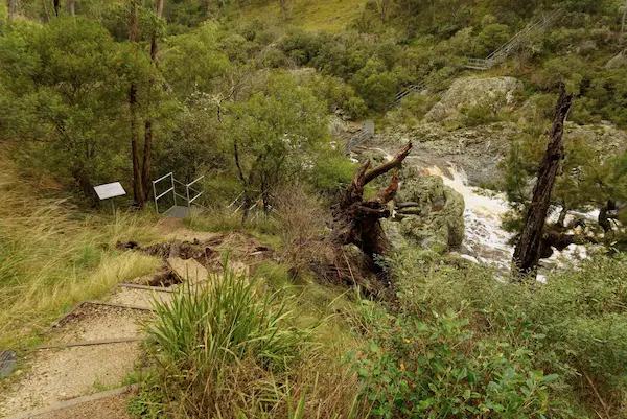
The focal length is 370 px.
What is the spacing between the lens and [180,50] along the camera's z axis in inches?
486

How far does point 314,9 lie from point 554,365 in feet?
164

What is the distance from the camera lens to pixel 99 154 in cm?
787

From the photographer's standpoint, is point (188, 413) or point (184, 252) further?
point (184, 252)

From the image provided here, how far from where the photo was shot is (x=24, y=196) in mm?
6270

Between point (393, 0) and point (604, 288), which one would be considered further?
point (393, 0)

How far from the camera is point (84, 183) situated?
8.39 m

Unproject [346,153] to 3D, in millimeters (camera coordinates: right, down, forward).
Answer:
(1818, -3117, 20375)

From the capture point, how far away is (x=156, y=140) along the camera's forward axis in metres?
10.2

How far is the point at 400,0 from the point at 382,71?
13.6m

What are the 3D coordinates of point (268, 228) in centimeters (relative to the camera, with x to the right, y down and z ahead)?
(-123, 51, 1001)

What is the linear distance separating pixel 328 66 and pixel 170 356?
3116 cm

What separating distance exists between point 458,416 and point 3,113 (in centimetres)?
855

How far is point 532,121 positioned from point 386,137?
8202 millimetres

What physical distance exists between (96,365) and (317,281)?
4.54m

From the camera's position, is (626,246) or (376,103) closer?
(626,246)

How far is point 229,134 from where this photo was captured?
10406 millimetres

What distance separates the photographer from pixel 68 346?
127 inches

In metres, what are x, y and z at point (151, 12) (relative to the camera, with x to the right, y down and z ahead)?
(-3.26, -3.96, 7.40)

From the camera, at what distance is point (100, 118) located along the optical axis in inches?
301

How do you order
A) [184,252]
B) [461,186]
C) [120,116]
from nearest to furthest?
[184,252] → [120,116] → [461,186]

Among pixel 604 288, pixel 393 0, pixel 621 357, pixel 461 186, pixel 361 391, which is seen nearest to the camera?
pixel 361 391

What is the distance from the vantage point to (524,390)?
1697 millimetres
